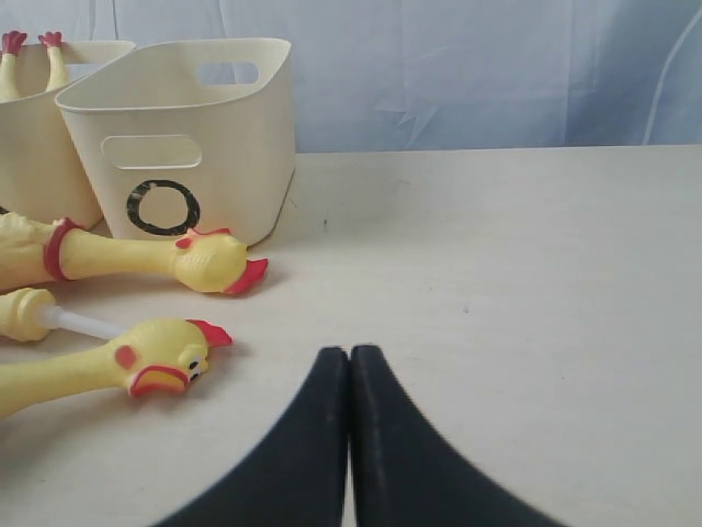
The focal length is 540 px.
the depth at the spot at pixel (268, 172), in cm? The depth is 49.8 cm.
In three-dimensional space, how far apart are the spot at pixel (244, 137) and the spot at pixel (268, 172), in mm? About 56 mm.
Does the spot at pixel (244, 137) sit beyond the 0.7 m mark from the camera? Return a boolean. false
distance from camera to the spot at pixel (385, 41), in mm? 745 mm from the camera.
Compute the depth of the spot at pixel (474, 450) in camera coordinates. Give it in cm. Its depth is about 31.2 cm.
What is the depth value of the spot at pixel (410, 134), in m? Approximately 0.813 m.
